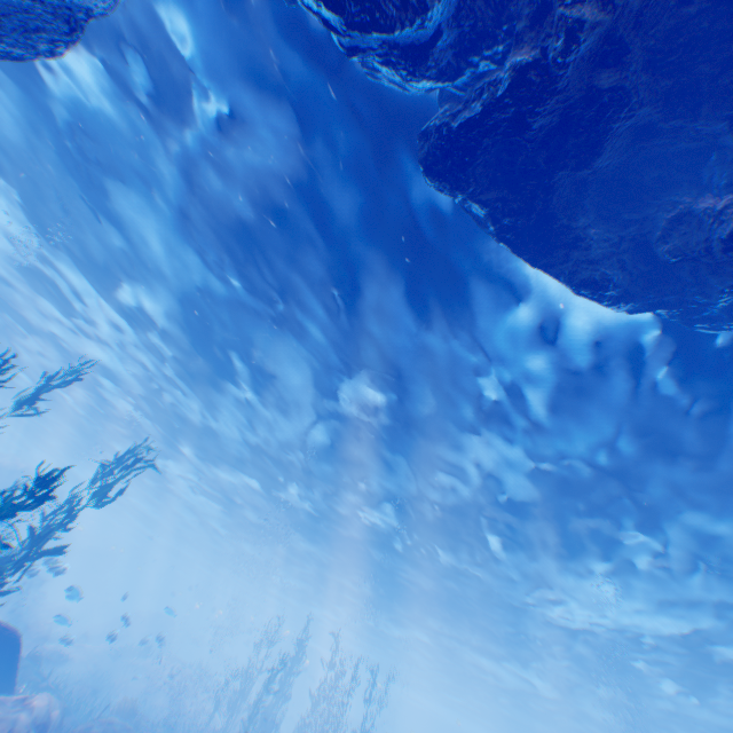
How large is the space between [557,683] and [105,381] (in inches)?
1459

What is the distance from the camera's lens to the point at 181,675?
90.5 feet

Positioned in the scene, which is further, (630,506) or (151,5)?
(630,506)

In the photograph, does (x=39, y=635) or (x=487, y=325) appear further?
(x=39, y=635)

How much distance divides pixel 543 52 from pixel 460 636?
112 ft

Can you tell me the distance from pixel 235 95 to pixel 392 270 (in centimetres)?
538

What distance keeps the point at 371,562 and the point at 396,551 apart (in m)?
4.04

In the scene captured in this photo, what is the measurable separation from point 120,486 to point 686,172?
49.4 meters

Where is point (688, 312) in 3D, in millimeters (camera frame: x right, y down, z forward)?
(6144, -1037, 6984)

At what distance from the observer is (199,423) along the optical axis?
21000 millimetres

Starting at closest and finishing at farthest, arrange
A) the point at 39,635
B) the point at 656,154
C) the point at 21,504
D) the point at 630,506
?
the point at 656,154, the point at 21,504, the point at 630,506, the point at 39,635

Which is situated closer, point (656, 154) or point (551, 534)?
point (656, 154)

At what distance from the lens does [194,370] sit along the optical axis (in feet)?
56.9

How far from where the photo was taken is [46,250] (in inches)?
612

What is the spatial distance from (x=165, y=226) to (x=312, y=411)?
28.3 feet

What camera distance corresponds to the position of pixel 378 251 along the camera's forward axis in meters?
9.55

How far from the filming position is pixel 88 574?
47719 millimetres

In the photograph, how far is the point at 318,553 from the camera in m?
28.3

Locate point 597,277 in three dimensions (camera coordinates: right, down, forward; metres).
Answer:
(4.13, -1.59, 6.56)

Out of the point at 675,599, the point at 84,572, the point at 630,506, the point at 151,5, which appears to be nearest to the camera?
the point at 151,5

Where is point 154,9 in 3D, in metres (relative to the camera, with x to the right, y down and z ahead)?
(-4.57, -7.68, 7.89)

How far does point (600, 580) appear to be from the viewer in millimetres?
15547

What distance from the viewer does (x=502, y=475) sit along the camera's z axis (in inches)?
534
